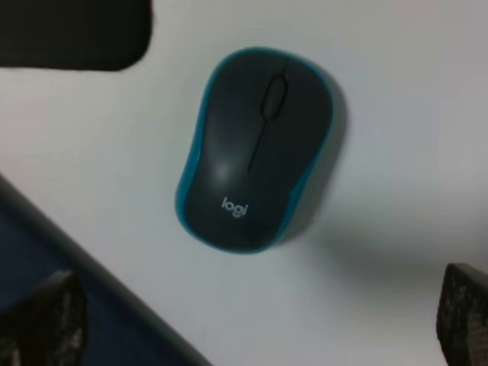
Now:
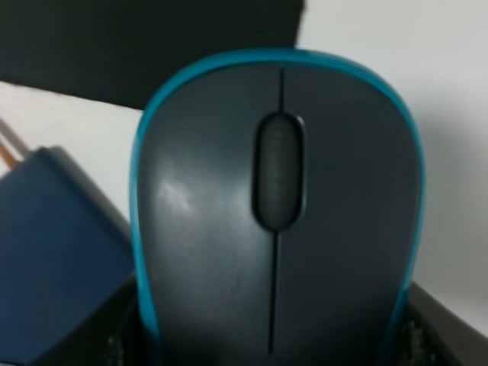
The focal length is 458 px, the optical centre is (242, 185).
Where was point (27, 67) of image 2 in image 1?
out of view
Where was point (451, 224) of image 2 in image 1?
[345, 145]
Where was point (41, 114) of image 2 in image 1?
out of view
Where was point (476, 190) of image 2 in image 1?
[360, 103]
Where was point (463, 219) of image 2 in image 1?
[356, 138]
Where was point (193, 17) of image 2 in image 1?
out of view
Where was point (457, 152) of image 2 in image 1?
[329, 65]
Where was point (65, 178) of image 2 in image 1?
out of view
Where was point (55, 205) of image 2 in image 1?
out of view
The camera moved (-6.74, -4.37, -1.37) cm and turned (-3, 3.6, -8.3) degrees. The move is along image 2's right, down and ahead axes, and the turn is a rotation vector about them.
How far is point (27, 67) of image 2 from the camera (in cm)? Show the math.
In image 1: out of view, so can't triangulate
Estimated depth ≈ 20.8 cm
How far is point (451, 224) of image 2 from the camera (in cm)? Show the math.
In image 1: (345, 145)
Lens distortion: small
Corrected for the turn = (345, 145) rotated by (3, -3.6, 8.3) degrees = (322, 135)
Shift in x = 322 - 451 = -129 px
Pixels from centre = 322 - 242 = 80 px
Depth = (focal length * move right - pixels from centre * move ahead) / shift = (458 * (-6.74) - 80 * (-1.37)) / (-129) = (-3086.92 - (-109.6)) / (-129) = -2977.32 / (-129) = 23.1 cm
